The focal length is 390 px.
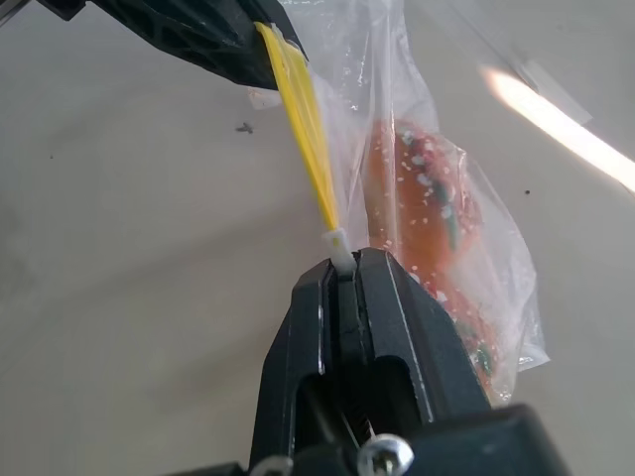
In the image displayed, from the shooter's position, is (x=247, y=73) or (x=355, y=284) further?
(x=247, y=73)

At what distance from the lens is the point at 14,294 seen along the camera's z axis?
0.148 m

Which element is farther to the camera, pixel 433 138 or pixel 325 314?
pixel 433 138

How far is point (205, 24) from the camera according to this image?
11.5 centimetres

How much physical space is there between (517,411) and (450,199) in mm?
102

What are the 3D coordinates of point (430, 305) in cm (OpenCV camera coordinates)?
(2.0, 1.2, 6.8)

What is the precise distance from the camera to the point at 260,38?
0.106 metres

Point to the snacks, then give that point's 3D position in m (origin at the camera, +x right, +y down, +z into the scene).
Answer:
[426, 198], at (0.041, -0.014, 0.141)

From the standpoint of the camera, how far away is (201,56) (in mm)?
124

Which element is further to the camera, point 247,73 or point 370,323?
point 247,73

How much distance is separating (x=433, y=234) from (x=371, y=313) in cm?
7.9

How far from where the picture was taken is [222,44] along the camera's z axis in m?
0.117

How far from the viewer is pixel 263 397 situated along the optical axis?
0.207 feet

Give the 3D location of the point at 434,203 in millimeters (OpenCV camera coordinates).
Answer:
(43, -12, 141)

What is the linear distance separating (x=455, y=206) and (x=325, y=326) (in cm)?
9.3

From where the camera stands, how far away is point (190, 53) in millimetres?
124

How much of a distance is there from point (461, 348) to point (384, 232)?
7.8 centimetres

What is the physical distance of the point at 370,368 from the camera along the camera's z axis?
0.062 meters
